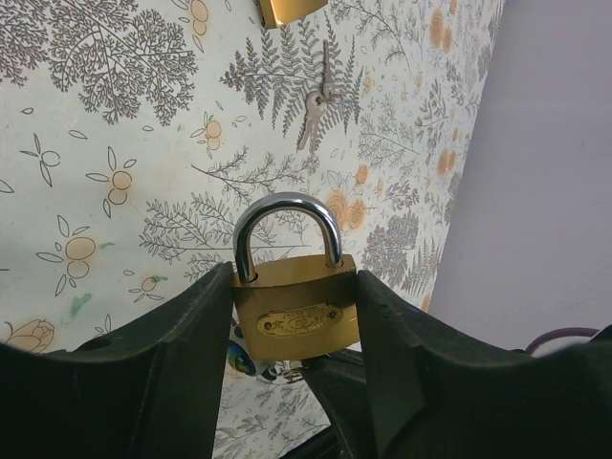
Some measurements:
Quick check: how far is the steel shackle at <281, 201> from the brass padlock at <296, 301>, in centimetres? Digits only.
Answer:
3.9
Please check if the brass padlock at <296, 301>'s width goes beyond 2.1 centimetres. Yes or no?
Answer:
Yes.
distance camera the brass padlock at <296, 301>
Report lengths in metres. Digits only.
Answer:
0.139
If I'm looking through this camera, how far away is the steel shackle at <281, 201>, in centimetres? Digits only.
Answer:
12.4
